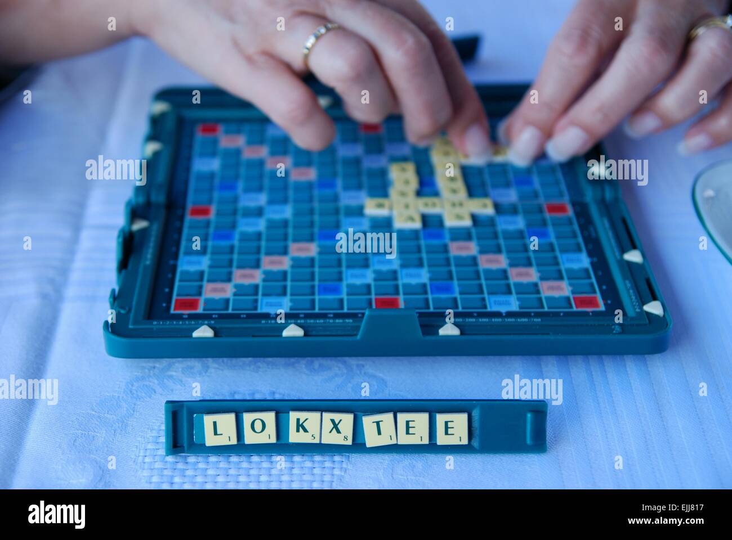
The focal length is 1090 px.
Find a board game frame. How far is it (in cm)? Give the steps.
Location: (371, 322)
Endpoints: (121, 252), (670, 318)
Span in the image = sqrt((670 - 121)^2 + (318 - 252)^2) = 553 px
Physical span: about 20.3 cm
Depth = focal length * physical span / span in the image = 1090 * 20.3 / 553 = 40.0 cm
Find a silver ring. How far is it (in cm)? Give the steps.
Location: (315, 39)
Endpoints: (302, 61), (330, 22)
Span in the image = sqrt((330 - 302)^2 + (61 - 22)^2) = 48 px
Physical span: about 1.9 cm
Depth = focal length * physical span / span in the image = 1090 * 1.9 / 48 = 43.1 cm
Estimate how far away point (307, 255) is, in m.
0.428
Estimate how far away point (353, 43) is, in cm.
43.6
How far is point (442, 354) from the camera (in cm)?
40.2
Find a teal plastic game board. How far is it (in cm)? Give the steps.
Location: (367, 244)
Endpoints: (126, 226), (648, 270)
Span in the image = sqrt((648 - 126)^2 + (270 - 226)^2) = 524 px
Physical span: about 20.7 cm
Depth = focal length * physical span / span in the image = 1090 * 20.7 / 524 = 43.1 cm
